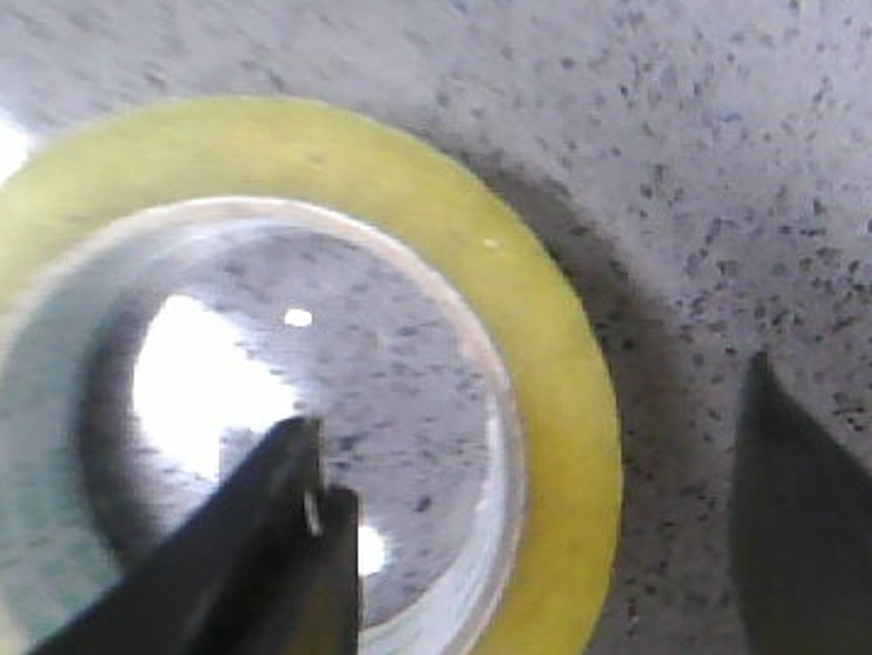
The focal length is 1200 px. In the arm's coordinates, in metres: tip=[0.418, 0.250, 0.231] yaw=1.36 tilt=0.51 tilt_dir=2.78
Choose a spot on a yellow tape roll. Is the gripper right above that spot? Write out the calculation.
Yellow tape roll: at (235, 147)
Going straight down, the gripper lands at: (511, 447)
Offset right in the image ≈ -0.039 m
Offset up in the image ≈ 0.045 m
Image right, in the arm's axes = (cos(yaw), sin(yaw)) = (cos(1.36), sin(1.36)) = (0.209, 0.978)
Image up, in the arm's axes = (-sin(yaw), cos(yaw)) = (-0.978, 0.209)
Move = offset right * image right + offset up * image up = -0.039 * (0.209, 0.978) + 0.045 * (-0.978, 0.209) = (-0.052, -0.029) m
New position = tip + move = (0.418, 0.250) + (-0.052, -0.029) = (0.366, 0.221) m
Distance to move = sqrt((-0.052)^2 + (-0.029)^2) = 0.060 m
Lined up (within 0.02 m)? 0.060 >= 0.02, so no
